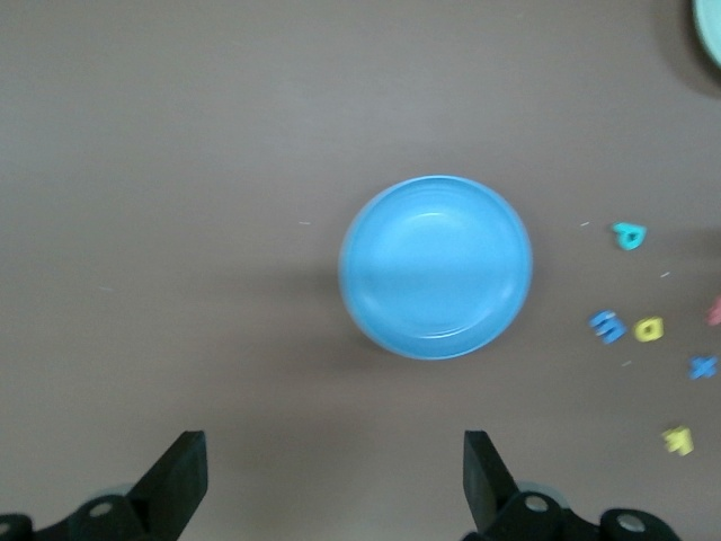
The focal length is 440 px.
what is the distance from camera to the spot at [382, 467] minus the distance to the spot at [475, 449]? 398 millimeters.
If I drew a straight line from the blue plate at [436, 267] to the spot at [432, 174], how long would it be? 100 millimeters.
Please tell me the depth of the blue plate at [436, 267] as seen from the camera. 479 millimeters.
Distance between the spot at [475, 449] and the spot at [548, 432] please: 452 millimeters.
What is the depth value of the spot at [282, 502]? 541 millimeters.
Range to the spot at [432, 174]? 462 millimeters.
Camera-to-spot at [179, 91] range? 446 millimeters.
